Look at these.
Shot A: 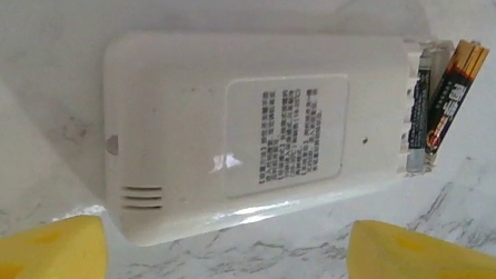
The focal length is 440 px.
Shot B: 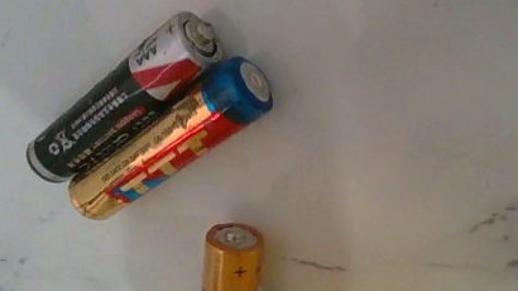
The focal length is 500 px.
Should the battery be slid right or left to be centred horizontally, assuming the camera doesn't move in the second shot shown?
Right.

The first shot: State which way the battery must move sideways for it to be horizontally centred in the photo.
Left.

